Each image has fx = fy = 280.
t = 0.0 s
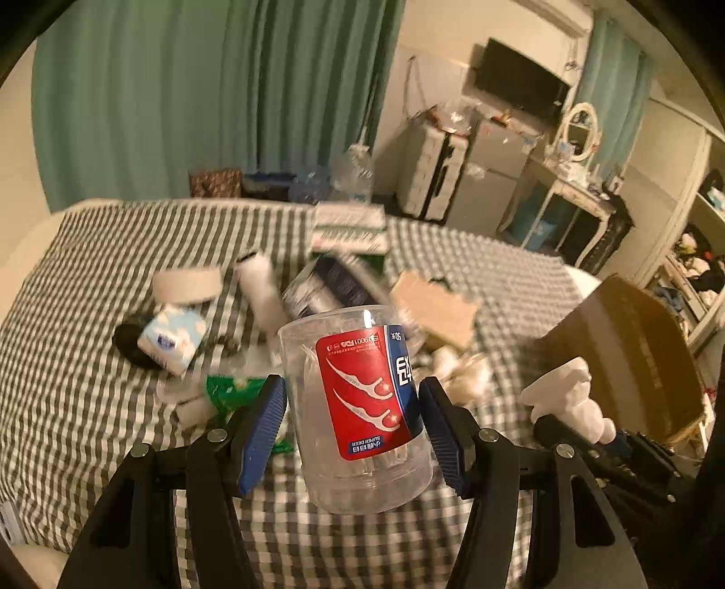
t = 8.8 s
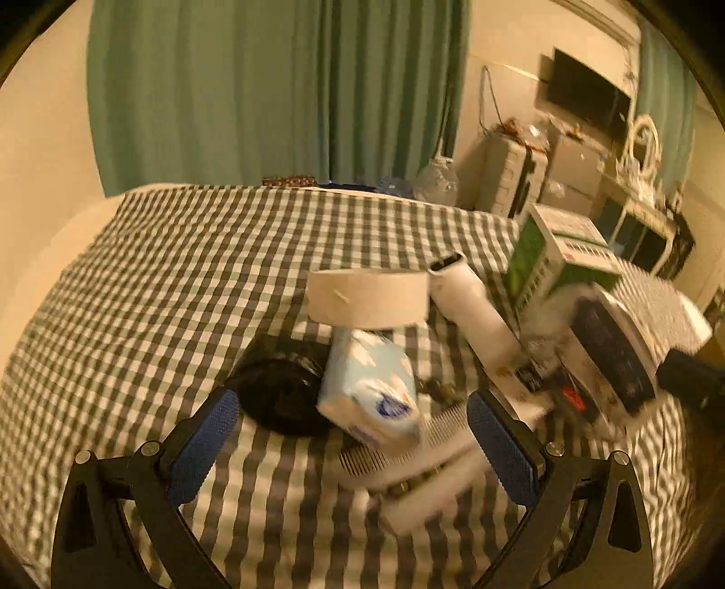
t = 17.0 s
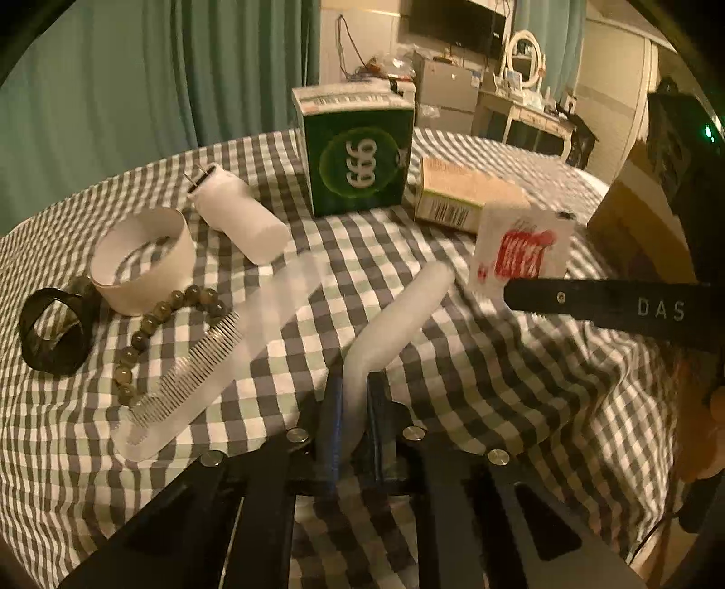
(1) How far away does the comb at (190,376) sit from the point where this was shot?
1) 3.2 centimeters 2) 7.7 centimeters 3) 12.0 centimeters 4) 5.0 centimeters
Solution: 3) 12.0 centimeters
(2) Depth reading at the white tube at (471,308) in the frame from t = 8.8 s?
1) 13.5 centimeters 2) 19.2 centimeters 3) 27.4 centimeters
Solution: 2) 19.2 centimeters
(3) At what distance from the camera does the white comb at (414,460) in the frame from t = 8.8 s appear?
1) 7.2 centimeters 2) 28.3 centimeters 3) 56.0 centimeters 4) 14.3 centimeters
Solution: 4) 14.3 centimeters
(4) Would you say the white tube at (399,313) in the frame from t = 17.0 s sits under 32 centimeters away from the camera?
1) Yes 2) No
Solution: 1) Yes
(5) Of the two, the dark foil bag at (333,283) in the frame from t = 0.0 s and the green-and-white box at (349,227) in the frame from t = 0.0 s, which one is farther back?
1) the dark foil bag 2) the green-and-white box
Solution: 2) the green-and-white box
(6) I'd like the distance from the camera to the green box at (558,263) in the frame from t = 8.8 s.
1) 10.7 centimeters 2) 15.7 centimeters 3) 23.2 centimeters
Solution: 2) 15.7 centimeters
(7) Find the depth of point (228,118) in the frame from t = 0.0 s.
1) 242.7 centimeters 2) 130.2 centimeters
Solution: 2) 130.2 centimeters
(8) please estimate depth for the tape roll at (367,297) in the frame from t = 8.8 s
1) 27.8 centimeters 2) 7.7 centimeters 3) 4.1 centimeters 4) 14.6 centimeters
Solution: 4) 14.6 centimeters
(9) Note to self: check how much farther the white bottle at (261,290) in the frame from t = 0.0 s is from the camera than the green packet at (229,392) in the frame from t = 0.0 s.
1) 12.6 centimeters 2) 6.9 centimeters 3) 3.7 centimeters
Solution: 2) 6.9 centimeters
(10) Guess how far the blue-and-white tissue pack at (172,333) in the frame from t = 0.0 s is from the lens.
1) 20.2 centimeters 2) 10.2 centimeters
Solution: 1) 20.2 centimeters
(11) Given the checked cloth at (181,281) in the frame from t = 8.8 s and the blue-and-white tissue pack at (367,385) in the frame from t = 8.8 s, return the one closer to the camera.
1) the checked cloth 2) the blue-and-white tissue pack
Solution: 2) the blue-and-white tissue pack
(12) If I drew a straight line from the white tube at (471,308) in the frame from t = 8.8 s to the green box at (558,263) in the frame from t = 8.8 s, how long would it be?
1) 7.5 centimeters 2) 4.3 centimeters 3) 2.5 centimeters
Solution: 1) 7.5 centimeters
